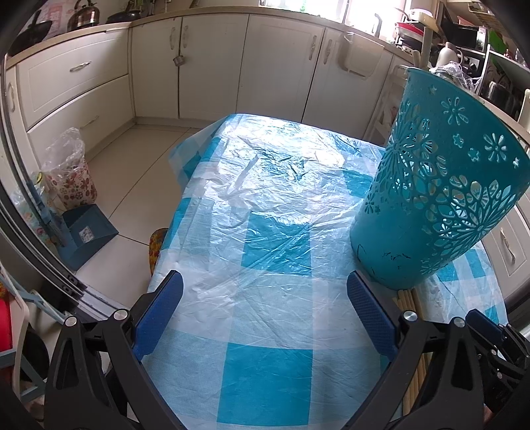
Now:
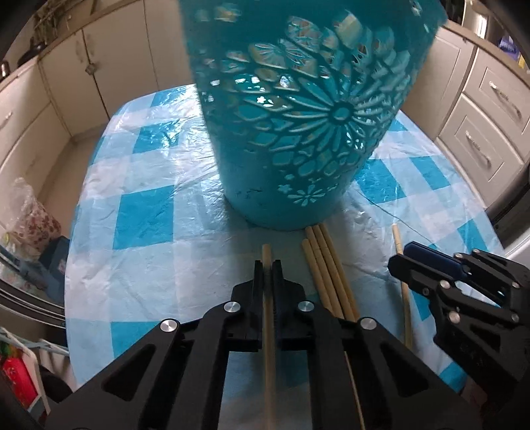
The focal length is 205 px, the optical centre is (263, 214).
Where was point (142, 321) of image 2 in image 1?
[273, 348]
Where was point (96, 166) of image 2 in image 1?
[214, 165]
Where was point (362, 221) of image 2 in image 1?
[434, 292]
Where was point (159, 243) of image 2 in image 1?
[297, 275]
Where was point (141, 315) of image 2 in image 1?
[272, 341]
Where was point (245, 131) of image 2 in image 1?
[436, 219]
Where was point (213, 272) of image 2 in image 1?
[345, 312]
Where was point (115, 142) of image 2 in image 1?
[235, 150]
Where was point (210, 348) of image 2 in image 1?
on the gripper
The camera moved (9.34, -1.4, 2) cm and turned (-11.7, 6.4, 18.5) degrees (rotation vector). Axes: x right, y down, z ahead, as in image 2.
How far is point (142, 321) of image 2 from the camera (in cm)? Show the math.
In image 1: (273, 348)
Lens distortion: too large to triangulate
Estimated depth: about 10.2 cm
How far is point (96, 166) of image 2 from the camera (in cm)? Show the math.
In image 1: (214, 165)
Lens distortion: too large to triangulate
Estimated depth: about 16.9 cm
